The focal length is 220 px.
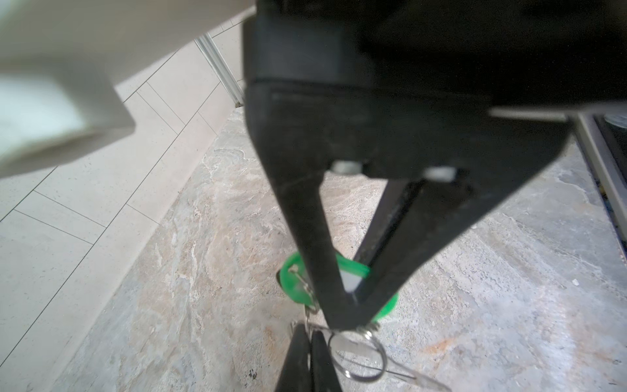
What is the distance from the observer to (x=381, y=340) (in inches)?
8.83

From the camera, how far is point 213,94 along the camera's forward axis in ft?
2.256

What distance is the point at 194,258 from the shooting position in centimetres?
40.8

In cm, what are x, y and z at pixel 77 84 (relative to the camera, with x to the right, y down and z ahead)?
(-5.0, -2.6, 4.9)

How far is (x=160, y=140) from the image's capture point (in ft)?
1.839

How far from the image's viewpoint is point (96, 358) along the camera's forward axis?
0.374 metres

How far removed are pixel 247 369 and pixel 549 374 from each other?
11.03 inches

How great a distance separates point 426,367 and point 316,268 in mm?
210

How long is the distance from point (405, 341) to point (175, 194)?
60.2 centimetres

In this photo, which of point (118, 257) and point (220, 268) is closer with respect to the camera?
point (220, 268)

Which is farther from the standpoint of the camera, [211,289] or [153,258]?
[153,258]

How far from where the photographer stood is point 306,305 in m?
0.081

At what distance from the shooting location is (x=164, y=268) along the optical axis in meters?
0.428

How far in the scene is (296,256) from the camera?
0.245ft

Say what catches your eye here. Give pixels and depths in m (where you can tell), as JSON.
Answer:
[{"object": "keyring", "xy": [381, 351]}, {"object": "green key", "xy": [293, 286], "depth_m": 0.079}]

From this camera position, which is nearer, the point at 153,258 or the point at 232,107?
the point at 153,258

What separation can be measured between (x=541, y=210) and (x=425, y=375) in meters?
0.199

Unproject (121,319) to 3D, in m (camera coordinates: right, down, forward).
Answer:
(-0.331, 0.189, 0.401)
